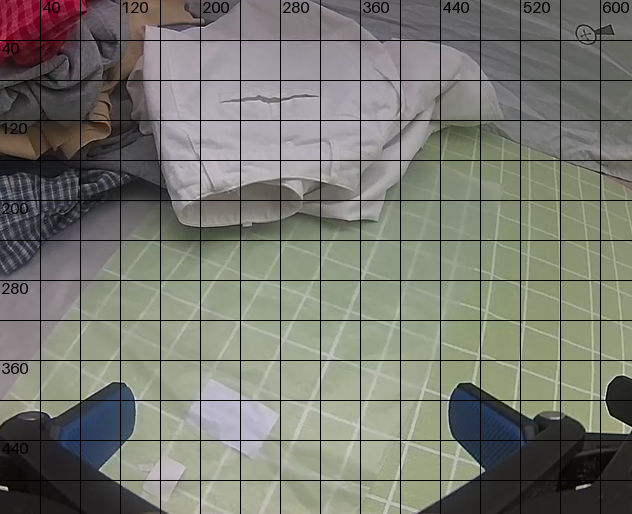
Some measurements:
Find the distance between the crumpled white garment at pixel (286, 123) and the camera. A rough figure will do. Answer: 17 in
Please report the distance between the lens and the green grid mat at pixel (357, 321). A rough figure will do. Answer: 15 in
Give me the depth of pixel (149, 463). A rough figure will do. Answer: 11 in
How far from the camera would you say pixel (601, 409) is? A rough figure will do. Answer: 13 in
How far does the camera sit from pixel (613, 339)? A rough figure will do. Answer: 15 in
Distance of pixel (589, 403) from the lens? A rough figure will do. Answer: 13 in
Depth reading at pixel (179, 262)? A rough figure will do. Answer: 16 in
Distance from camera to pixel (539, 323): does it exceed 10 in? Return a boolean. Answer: true
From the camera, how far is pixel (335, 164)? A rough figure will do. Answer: 16 in
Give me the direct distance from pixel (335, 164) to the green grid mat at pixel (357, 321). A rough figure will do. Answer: 5 in
